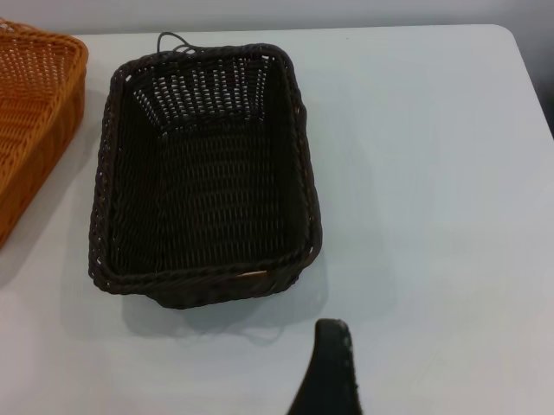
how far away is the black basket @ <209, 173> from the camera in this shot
It's 59.4 cm away.

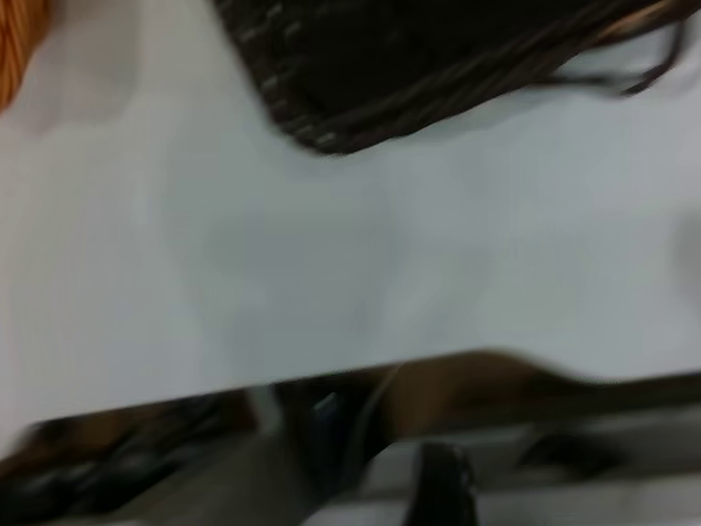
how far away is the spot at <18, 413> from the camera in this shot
It's 54.8 cm away.

